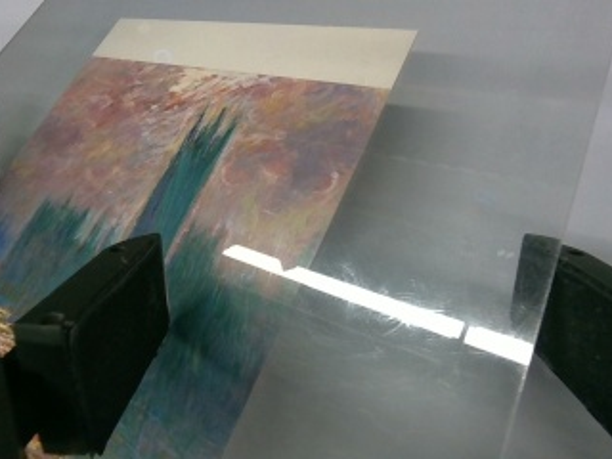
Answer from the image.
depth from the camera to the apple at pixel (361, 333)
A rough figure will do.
I don't see the apple anywhere in the frame.

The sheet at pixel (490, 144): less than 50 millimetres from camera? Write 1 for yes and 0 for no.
0

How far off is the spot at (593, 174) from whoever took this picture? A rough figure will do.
About 114 millimetres.

